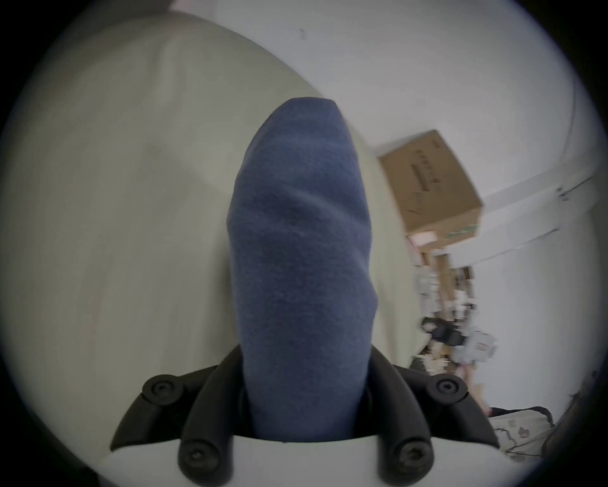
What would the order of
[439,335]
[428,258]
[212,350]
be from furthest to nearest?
1. [428,258]
2. [439,335]
3. [212,350]

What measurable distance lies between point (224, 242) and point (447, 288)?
2.115 metres

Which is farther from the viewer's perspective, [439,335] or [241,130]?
[439,335]

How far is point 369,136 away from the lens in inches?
37.55

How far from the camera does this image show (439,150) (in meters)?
0.815

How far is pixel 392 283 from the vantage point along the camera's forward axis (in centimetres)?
48.1

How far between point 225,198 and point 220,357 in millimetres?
164

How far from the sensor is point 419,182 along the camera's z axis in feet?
2.948

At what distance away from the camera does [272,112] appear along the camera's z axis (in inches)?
12.40

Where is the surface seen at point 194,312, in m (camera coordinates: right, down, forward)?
(-0.095, 0.059, 0.131)

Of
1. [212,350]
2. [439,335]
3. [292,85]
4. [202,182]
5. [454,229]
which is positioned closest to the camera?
[212,350]

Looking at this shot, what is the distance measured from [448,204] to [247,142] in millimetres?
1005

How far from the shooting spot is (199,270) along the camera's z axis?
5.71 inches

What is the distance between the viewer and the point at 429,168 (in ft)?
2.804

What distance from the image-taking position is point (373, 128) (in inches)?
35.28

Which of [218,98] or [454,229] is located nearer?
[218,98]

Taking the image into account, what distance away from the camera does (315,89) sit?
2.198ft

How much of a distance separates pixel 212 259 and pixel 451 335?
18.92 inches

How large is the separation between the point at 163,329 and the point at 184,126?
0.228 metres

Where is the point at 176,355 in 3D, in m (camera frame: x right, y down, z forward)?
(-0.105, 0.092, 0.105)

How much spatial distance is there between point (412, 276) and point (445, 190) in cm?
53.2

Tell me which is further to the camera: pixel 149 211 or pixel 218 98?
pixel 218 98

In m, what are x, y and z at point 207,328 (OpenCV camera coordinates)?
(-0.086, 0.074, 0.133)
